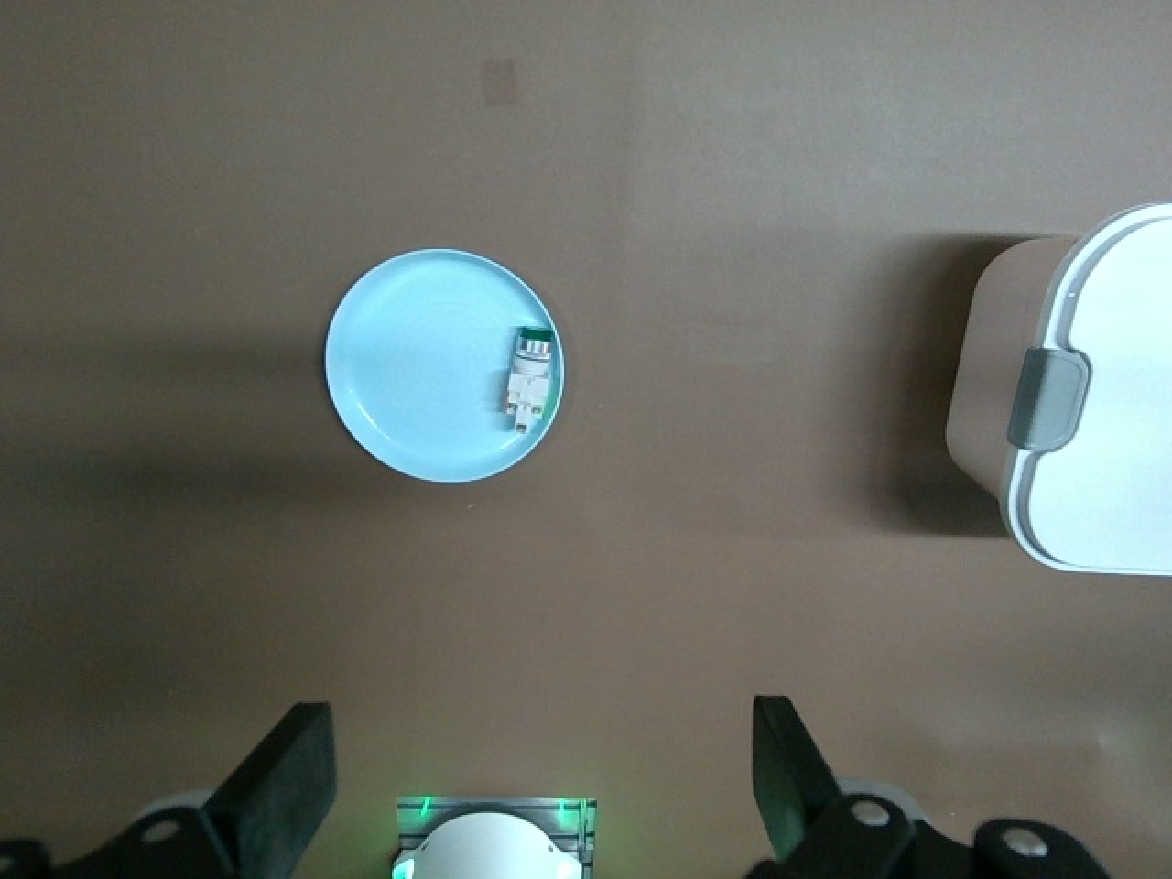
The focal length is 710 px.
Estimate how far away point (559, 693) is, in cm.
66.7
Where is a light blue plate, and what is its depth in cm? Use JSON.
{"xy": [425, 328], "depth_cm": 55.8}
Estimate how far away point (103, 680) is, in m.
0.643
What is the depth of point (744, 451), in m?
0.604
